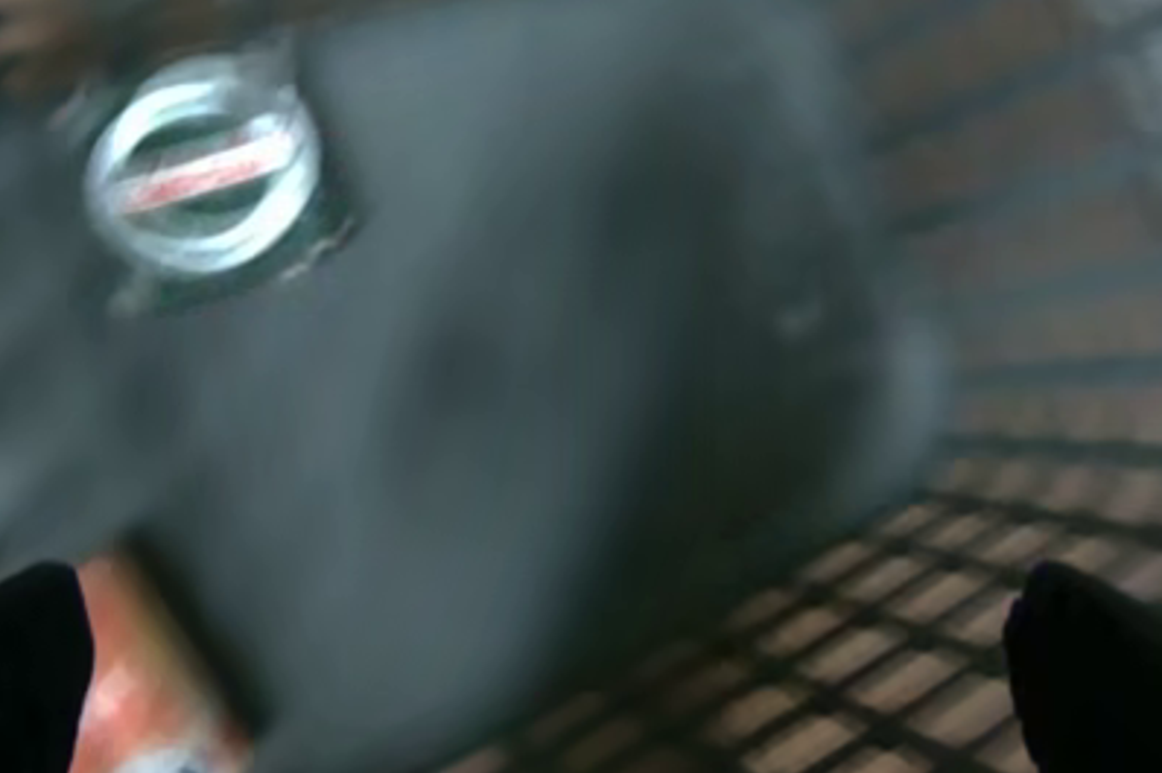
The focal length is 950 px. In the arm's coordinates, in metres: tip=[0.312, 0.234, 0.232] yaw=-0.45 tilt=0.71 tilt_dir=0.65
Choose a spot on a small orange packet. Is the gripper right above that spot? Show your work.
Small orange packet: at (162, 748)
Where the gripper would land: (284, 494)
Gap right in the picture ≈ -0.030 m
Gap up in the picture ≈ -0.068 m
Picture right, in the arm's axes = (cos(yaw), sin(yaw)) = (cos(-0.45), sin(-0.45)) = (0.900, -0.435)
Picture up, in the arm's axes = (-sin(yaw), cos(yaw)) = (0.435, 0.900)
Move = gap right * picture right + gap up * picture up = -0.030 * (0.900, -0.435) + (-0.068) * (0.435, 0.900) = (-0.057, -0.048) m
Target = tip + move = (0.312, 0.234) + (-0.057, -0.048) = (0.255, 0.186) m
Distance to move = sqrt((-0.057)^2 + (-0.048)^2) = 0.075 m
Lined up (within 0.02 m)? 0.075 >= 0.02, so no
